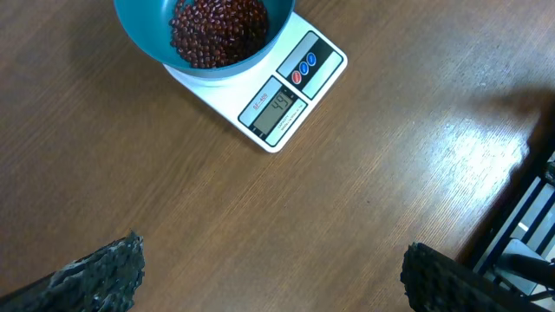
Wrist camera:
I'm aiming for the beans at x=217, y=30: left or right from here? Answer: left
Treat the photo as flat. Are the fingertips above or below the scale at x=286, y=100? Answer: below
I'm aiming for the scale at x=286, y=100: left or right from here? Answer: right
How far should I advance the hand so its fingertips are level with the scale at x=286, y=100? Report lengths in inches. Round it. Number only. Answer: 10
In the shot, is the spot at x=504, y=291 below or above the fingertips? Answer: below
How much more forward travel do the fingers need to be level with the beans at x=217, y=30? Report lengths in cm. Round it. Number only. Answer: 27
